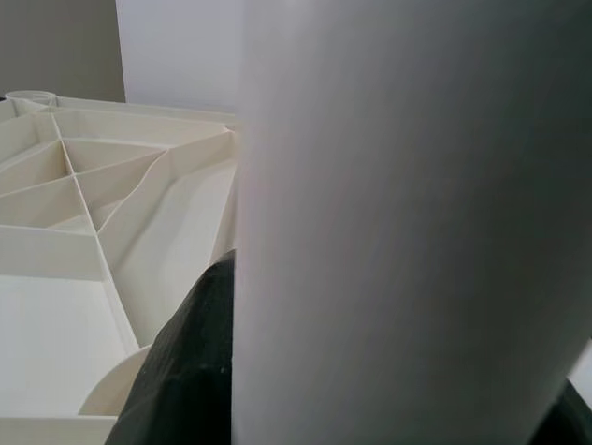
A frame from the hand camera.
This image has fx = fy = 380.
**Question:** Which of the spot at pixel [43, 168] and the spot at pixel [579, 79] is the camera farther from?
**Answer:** the spot at pixel [43, 168]

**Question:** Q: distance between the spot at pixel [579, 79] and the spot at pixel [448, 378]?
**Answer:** 46 mm

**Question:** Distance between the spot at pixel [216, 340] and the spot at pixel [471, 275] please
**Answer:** 41 mm

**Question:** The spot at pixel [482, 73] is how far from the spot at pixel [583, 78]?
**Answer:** 13 mm

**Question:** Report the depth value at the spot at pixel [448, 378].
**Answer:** 61 mm

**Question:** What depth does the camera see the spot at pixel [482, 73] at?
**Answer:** 45 mm

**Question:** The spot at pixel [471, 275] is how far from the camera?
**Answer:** 53 mm

